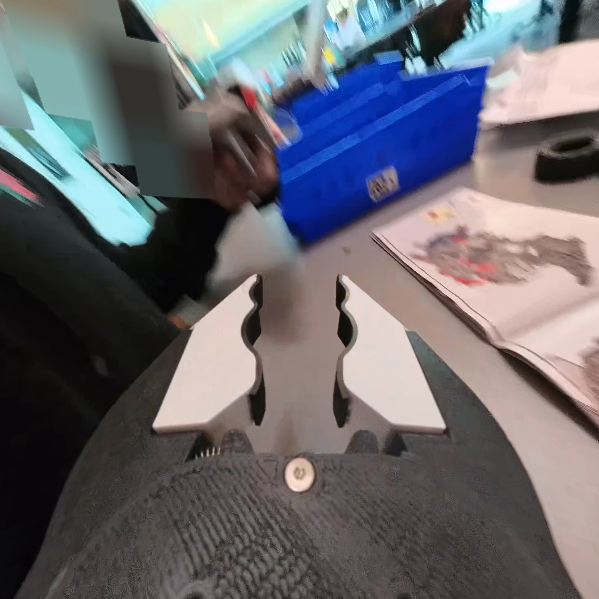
<question>farther from camera: the point at column 438, row 97 or the point at column 409, row 159? Answer in JSON.</question>
<answer>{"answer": "point at column 409, row 159"}</answer>
<question>farther from camera: the point at column 185, row 246 or the point at column 169, row 485? Answer in JSON.</question>
<answer>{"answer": "point at column 185, row 246"}</answer>
<question>farther from camera: the point at column 409, row 116 or the point at column 172, row 316? Answer in JSON.</question>
<answer>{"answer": "point at column 172, row 316"}</answer>
<question>Tell me the distance from the camera to the point at column 173, row 260. In inches, please. Answer in JSON.</question>
<answer>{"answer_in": 14.1}</answer>
<question>Please estimate how far the point at column 409, row 159 lies from the point at column 409, row 116. In inches, please. Answer in JSON.</question>
<answer>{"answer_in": 2.0}</answer>
<question>How far would I have to move to get from the point at column 185, row 246 to the point at column 172, row 316 in a straight line in inches? Answer in JSON.</question>
<answer>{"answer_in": 5.2}</answer>
